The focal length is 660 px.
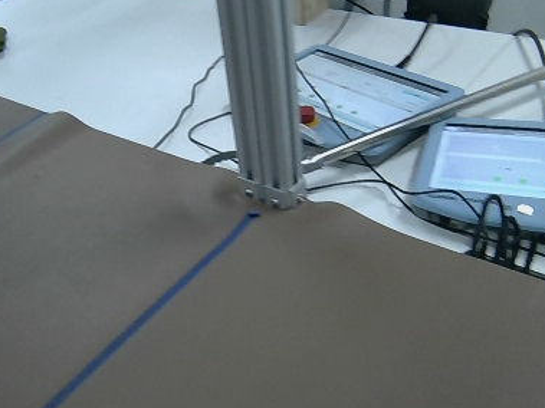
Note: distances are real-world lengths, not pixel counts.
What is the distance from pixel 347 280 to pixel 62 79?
2.628ft

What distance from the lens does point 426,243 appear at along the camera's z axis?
2.034ft

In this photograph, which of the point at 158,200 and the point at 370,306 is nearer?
the point at 370,306

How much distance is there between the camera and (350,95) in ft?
3.246

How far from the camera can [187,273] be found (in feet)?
2.001

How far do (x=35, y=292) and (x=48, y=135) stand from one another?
28.4 centimetres

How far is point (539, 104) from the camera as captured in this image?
3.181 feet

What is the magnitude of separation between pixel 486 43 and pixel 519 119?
0.828 ft

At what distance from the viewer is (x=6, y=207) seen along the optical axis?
71.3cm

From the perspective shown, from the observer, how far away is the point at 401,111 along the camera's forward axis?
938 mm

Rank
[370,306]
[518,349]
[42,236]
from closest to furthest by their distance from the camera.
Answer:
[518,349] → [370,306] → [42,236]

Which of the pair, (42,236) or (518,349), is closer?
(518,349)

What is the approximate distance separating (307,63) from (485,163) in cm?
36.0

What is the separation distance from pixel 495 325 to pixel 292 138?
248mm

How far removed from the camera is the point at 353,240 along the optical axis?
0.630 m

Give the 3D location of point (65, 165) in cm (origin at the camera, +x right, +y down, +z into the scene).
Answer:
(-24.4, -4.6, 76.7)

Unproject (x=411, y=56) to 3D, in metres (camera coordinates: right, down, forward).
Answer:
(0.222, -0.237, 1.115)

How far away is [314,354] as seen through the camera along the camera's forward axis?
52.8 cm

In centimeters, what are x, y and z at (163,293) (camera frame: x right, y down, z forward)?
(-9.9, 8.1, 59.1)

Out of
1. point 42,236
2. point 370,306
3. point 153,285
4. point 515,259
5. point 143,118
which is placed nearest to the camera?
point 370,306

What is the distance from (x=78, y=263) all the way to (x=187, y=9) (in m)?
0.873

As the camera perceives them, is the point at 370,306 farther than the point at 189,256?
No

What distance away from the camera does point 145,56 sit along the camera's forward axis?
1.221 meters
